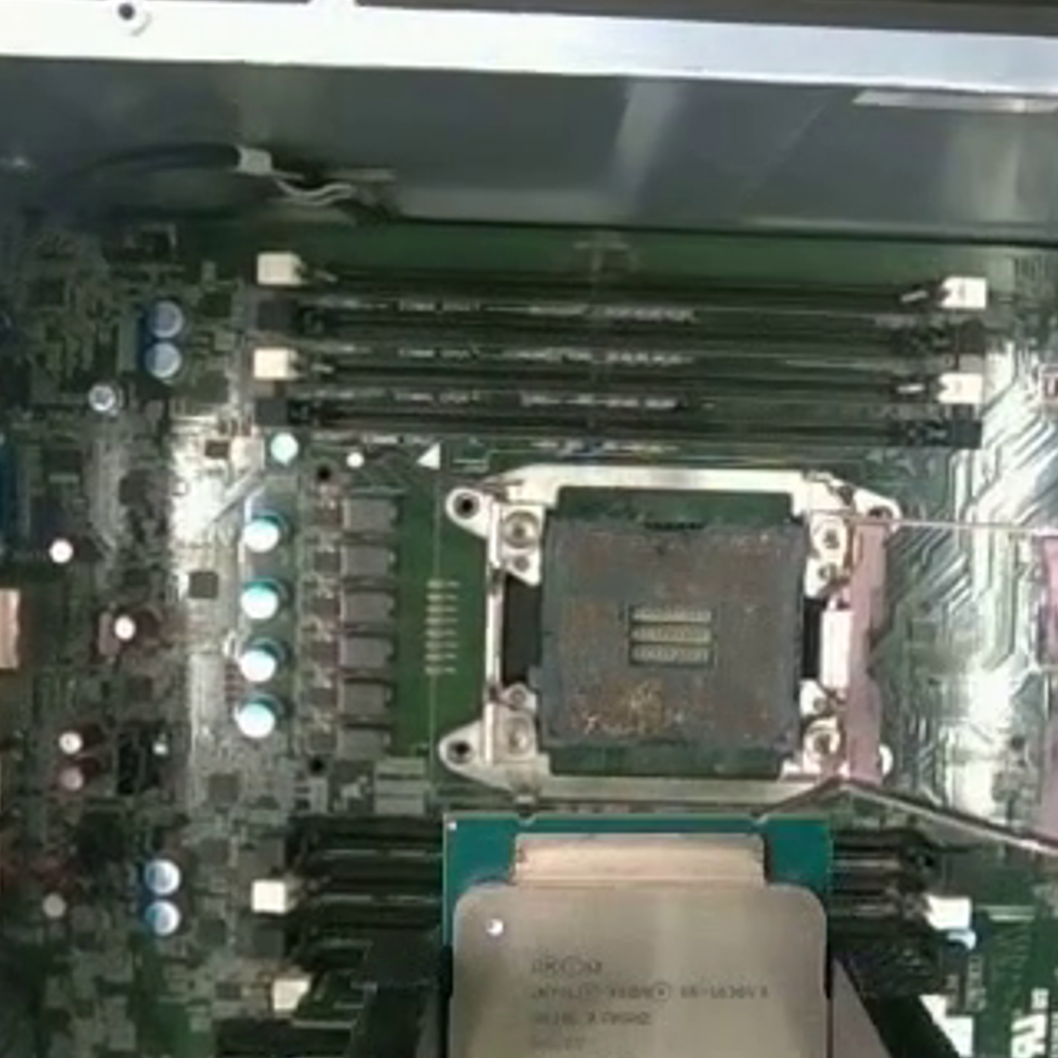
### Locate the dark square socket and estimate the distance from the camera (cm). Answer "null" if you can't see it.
<666, 636>, 30 cm

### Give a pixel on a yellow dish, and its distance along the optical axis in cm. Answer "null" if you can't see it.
null

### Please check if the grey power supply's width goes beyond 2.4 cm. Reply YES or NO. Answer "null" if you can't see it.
null

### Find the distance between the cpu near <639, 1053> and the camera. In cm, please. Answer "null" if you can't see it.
15 cm.

